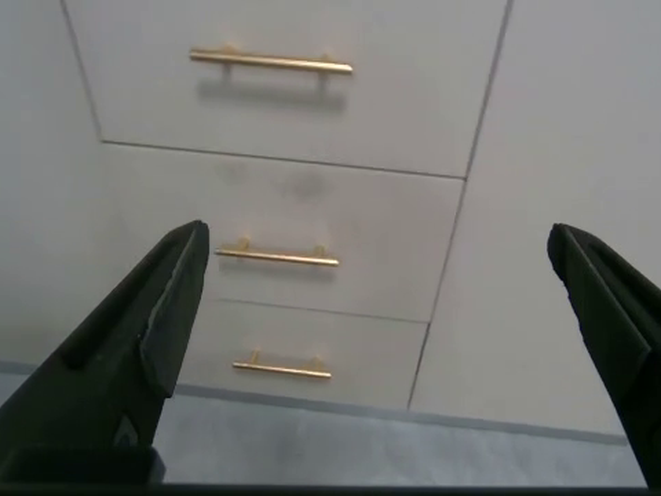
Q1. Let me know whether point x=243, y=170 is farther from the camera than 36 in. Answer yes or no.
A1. no

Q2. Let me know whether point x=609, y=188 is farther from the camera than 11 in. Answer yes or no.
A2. yes

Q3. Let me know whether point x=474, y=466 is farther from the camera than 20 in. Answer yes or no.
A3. yes

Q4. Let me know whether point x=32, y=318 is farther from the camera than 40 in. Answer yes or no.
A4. no

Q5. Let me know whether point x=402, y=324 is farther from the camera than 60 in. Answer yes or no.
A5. no

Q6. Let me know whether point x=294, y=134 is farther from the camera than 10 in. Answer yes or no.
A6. yes

